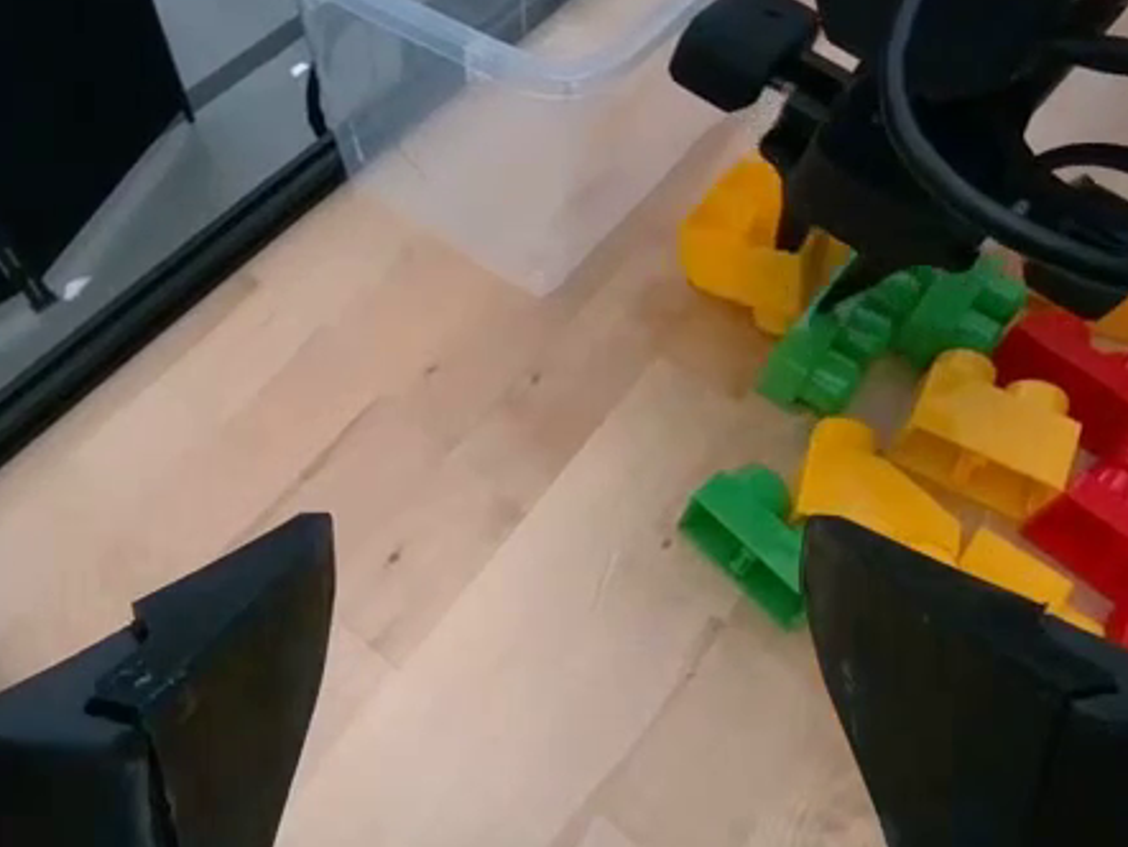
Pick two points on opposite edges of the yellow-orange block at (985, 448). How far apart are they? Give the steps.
Physical span ≈ 5.5 cm
Edge pixels: (965, 493), (1017, 382)
Span in pixels = √((1017 - 965)² + (493 - 382)²) = 123 px
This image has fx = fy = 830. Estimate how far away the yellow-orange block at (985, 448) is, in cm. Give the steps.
Depth = focal length × physical span / span in pixels = 830 × 5.5 / 123 = 37.1 cm
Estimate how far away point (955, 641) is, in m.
0.075
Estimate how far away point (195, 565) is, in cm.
36.0
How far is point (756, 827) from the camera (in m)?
0.299
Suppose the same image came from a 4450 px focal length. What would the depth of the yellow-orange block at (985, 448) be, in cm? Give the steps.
Depth = focal length × physical span / span in pixels = 4450 × 5.5 / 123 = 199.0 cm
